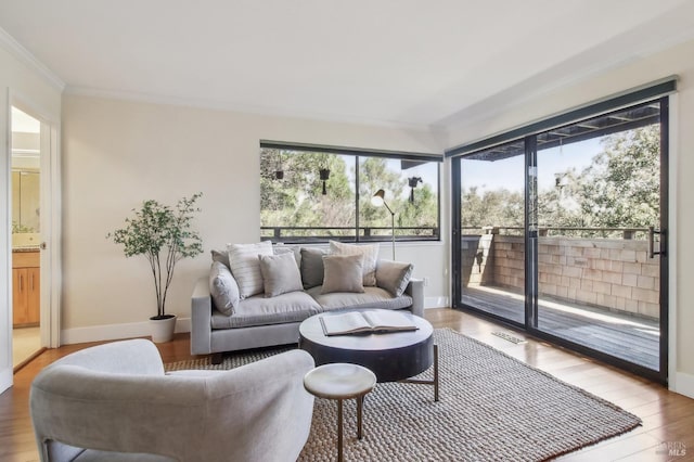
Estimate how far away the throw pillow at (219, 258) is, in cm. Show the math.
Edge pixels: (226, 250), (226, 267)
True size ~ 16.8 cm
Size in the image = 267 - 250 = 17 px
Focal length ~ 340 px
Depth = focal length * true size / size in the image = 340 * 16.8 / 17 = 336.0 cm
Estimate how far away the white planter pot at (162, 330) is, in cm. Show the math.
Edge pixels: (162, 315), (162, 343)
True size ~ 27.4 cm
Size in the image = 343 - 315 = 28 px
Depth = focal length * true size / size in the image = 340 * 27.4 / 28 = 332.7 cm
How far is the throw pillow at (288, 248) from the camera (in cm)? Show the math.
Edge pixels: (273, 243), (301, 259)
True size ~ 34.8 cm
Size in the image = sqrt((301 - 273)**2 + (259 - 243)**2) = 32 px
Depth = focal length * true size / size in the image = 340 * 34.8 / 32 = 369.7 cm
